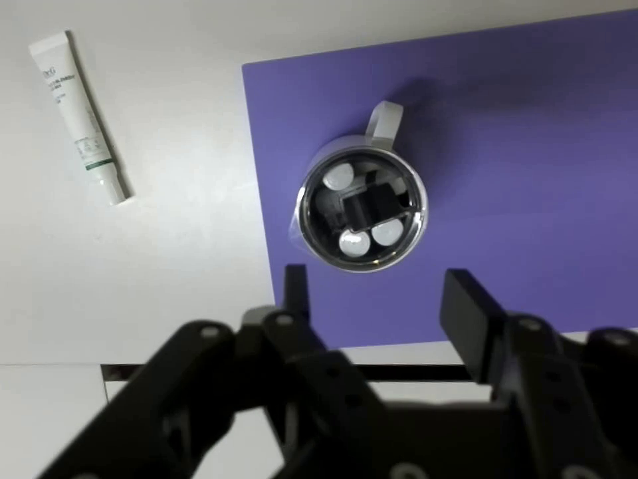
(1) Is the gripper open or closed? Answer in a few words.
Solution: It is open.
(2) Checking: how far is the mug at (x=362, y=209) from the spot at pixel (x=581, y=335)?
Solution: 10.2 inches
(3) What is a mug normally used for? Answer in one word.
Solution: Drinking
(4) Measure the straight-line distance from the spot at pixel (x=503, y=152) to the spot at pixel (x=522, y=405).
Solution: 13.6 inches
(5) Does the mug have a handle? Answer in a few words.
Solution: Yes, it does.
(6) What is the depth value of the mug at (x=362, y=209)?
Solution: 12.8 inches
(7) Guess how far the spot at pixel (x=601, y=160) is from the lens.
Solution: 15.9 inches
